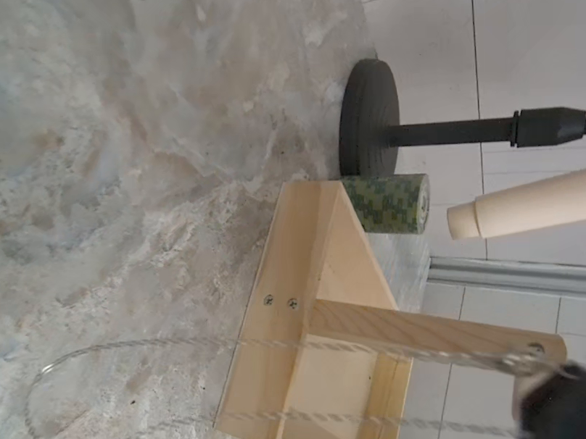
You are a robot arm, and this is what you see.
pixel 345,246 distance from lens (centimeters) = 31.9
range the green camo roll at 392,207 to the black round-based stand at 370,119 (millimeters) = 76
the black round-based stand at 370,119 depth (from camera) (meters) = 0.398
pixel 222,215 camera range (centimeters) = 24.6
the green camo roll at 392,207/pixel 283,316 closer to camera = pixel 283,316
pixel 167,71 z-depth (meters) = 0.203
